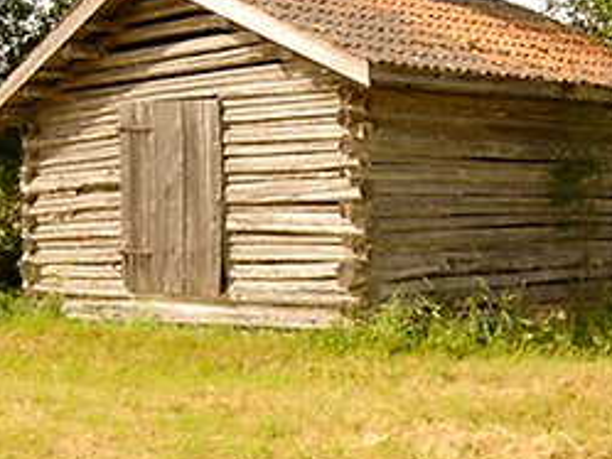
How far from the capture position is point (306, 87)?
12.0 m

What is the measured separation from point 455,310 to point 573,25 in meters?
7.62

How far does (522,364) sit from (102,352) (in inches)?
168

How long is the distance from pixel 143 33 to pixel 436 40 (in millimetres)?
3530

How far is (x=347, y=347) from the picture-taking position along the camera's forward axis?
11128 millimetres

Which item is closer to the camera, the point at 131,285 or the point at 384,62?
the point at 384,62

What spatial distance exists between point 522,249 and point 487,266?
65cm

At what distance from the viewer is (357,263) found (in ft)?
37.7

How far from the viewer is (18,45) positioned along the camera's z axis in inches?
762

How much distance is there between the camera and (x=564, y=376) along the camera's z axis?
31.2 ft

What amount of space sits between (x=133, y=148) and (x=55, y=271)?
2.48m

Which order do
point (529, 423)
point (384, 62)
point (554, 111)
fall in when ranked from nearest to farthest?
point (529, 423), point (384, 62), point (554, 111)

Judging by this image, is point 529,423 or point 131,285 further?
point 131,285

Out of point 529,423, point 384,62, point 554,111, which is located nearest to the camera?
point 529,423

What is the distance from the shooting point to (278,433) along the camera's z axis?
26.1ft

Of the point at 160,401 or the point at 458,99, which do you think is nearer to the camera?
the point at 160,401

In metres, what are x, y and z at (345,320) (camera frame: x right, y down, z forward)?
(0.39, 0.90, 11.52)

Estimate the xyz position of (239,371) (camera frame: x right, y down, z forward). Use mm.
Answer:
(-611, 1307, 10613)

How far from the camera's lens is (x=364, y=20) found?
12.7m

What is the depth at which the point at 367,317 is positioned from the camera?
1151 cm

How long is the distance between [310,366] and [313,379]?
0.46 meters

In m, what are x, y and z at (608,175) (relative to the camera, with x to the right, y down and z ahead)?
(3.68, -0.66, 14.13)

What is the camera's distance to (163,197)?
13415 millimetres
